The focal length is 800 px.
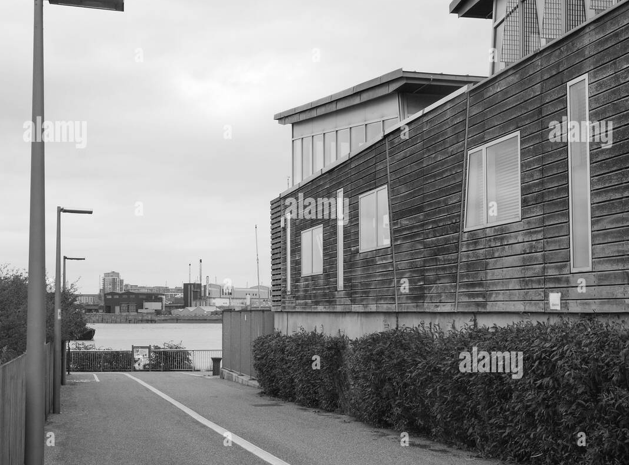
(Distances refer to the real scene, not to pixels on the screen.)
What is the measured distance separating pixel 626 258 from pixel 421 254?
7076 mm

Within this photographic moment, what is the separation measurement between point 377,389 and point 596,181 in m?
7.35

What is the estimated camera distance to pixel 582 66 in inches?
442

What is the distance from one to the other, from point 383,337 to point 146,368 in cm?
3800

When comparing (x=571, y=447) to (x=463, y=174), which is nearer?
(x=571, y=447)

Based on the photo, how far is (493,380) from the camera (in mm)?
11379

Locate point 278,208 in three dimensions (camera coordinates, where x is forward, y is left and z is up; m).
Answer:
(30.20, 1.35, 0.92)

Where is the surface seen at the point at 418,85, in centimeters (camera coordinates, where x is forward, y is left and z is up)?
(2498, -326, 458)

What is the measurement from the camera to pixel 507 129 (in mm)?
13414

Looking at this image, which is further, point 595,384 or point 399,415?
point 399,415

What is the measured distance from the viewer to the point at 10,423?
827 centimetres

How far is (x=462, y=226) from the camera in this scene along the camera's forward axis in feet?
48.9

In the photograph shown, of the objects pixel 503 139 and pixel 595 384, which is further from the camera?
pixel 503 139

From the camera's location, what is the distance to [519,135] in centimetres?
1298

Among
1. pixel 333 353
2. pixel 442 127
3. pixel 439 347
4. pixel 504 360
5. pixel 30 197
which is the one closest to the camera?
pixel 30 197

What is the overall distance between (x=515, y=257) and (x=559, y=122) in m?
2.32

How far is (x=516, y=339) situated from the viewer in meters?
10.8

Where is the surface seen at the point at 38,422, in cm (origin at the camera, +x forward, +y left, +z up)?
(815, 282, -194)

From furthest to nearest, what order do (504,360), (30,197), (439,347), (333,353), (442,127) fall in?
(333,353) → (442,127) → (439,347) → (504,360) → (30,197)

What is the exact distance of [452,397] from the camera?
42.2 feet

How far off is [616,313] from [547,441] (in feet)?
5.98

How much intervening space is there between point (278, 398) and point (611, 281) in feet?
52.9

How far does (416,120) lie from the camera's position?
17398 millimetres
